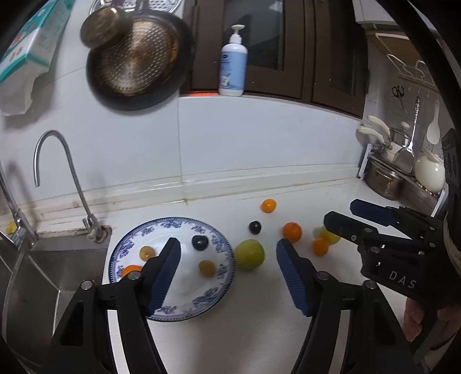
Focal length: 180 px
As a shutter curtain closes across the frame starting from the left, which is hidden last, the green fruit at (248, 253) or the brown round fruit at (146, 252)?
the green fruit
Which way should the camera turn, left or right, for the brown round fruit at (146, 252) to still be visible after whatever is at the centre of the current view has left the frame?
left
